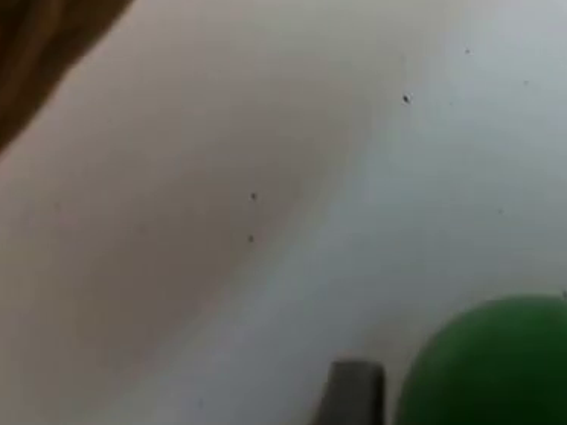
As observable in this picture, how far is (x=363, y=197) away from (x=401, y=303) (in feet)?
0.081

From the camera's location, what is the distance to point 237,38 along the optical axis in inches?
8.39

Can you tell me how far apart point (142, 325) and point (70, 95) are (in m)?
0.058

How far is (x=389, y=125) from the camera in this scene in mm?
199

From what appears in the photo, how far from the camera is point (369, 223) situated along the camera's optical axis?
189mm

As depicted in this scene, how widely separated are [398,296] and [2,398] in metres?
0.077

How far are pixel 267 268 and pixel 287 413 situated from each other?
0.029m

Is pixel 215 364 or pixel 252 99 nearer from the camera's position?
pixel 215 364

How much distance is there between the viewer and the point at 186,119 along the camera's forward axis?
20.5cm

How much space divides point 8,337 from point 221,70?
7.2 centimetres

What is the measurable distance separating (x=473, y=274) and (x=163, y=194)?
66mm

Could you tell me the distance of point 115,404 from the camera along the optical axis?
17.8 centimetres

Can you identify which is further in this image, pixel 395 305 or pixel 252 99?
pixel 252 99

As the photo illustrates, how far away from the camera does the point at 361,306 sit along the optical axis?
0.181 meters

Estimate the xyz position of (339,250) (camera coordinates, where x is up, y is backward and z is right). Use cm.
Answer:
(-0.8, -18.7, 1.1)

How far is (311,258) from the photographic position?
0.613 feet

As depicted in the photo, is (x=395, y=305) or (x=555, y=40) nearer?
(x=395, y=305)

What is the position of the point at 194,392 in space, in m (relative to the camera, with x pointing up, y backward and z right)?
(-0.034, -0.177, -0.017)

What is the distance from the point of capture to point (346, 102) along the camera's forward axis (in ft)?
0.665

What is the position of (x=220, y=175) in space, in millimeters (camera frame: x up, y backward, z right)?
(8, -198, -13)

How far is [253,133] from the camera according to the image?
202 millimetres
